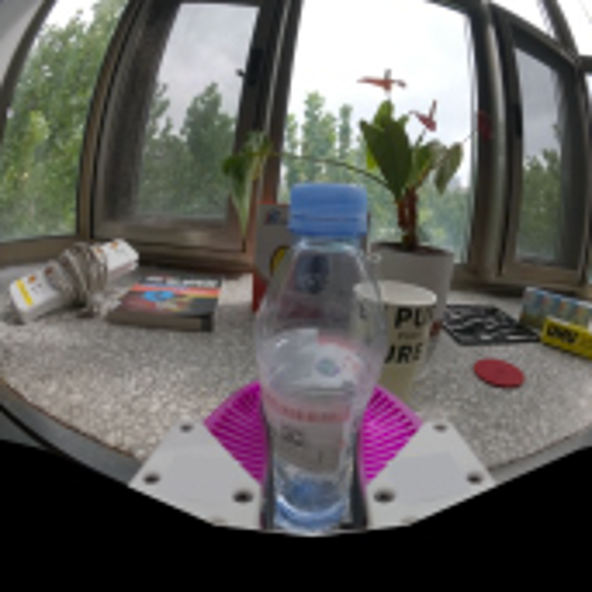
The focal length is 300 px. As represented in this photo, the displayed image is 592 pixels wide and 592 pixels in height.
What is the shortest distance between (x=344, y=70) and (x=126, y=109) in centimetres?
72.4

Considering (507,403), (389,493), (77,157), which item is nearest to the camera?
(389,493)

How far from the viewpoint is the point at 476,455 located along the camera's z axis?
22.6 cm

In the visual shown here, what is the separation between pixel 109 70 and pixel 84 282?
76.6 centimetres

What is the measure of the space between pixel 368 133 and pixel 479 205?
0.597 m

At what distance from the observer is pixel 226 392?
0.330 metres

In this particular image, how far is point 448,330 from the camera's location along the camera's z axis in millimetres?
546

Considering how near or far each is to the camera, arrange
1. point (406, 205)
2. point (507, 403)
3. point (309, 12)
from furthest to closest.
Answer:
1. point (309, 12)
2. point (406, 205)
3. point (507, 403)

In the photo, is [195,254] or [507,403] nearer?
[507,403]

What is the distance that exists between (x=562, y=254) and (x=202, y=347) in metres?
1.294

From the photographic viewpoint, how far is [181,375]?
13.72 inches

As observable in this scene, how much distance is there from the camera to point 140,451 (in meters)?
0.213

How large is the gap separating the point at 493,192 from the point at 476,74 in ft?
1.428

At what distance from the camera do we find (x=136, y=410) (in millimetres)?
267

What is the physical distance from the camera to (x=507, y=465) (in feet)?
0.654

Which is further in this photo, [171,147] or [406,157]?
[171,147]

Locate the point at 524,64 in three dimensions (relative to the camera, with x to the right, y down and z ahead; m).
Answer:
(0.887, -0.870, 0.622)

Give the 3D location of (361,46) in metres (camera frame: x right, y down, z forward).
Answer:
(0.200, -0.781, 0.697)

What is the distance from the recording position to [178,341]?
1.428 feet

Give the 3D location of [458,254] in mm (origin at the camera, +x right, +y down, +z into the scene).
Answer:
(539, -127, 897)

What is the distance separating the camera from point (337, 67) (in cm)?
72.5

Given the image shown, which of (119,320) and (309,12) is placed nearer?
(119,320)

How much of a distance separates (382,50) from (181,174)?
0.756 metres
